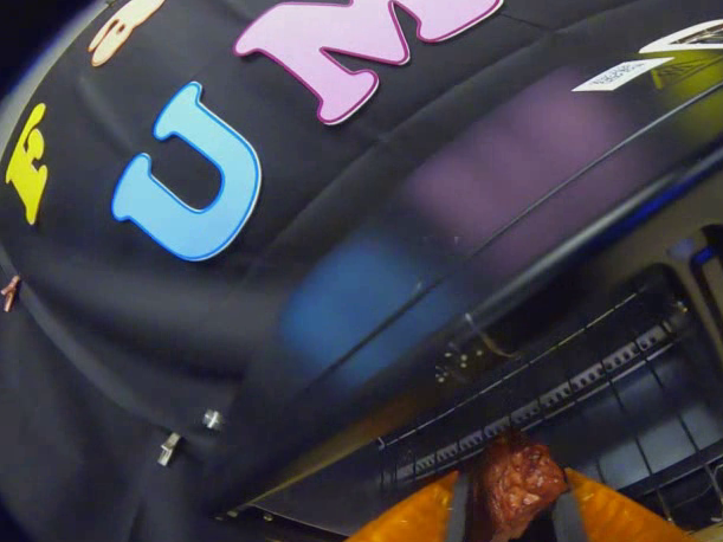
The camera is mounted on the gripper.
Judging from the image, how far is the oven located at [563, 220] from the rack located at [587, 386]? 7.3 inches
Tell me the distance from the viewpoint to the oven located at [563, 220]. 2.5 inches
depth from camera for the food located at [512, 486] 3.8 inches
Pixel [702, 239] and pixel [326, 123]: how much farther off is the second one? 20.5 inches
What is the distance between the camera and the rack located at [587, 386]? 7.6 inches
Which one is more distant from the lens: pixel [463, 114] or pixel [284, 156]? pixel [284, 156]
